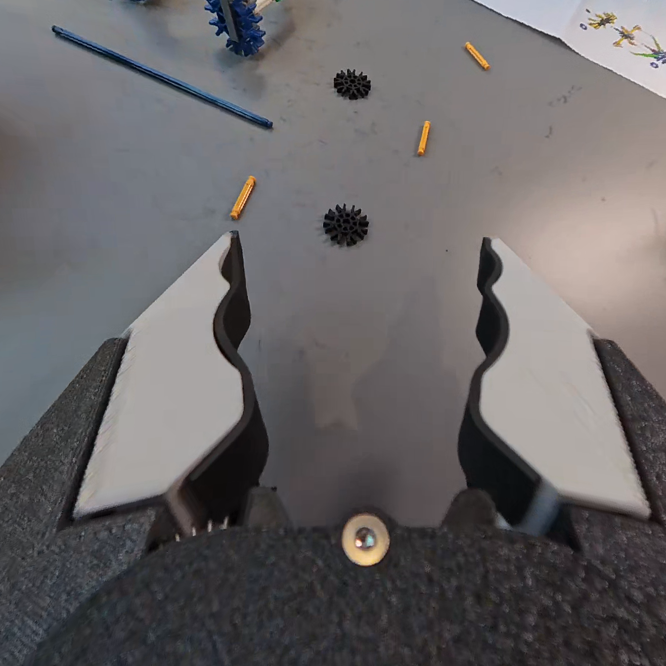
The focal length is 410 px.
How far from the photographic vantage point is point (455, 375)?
18.3 centimetres

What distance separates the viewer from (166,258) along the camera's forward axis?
190mm

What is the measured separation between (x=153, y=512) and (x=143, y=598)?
0.043 feet

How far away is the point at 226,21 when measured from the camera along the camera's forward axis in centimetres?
21.5

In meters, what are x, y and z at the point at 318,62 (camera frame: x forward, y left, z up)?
(0.239, 0.009, 0.173)

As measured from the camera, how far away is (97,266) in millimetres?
186

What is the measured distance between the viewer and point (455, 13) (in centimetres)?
26.7

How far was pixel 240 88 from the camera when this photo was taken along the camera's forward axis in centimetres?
22.6

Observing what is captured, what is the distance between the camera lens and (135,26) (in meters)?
0.234

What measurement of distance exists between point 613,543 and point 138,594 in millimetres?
60

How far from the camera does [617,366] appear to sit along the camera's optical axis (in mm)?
80

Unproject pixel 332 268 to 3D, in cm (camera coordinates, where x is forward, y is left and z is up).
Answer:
(19.5, -0.1, 3.3)

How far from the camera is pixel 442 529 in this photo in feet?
0.186

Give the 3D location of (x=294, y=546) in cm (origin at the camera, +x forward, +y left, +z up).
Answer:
(5.6, 0.4, -2.6)

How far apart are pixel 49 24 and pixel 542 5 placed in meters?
0.346

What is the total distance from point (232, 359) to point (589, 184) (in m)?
0.244
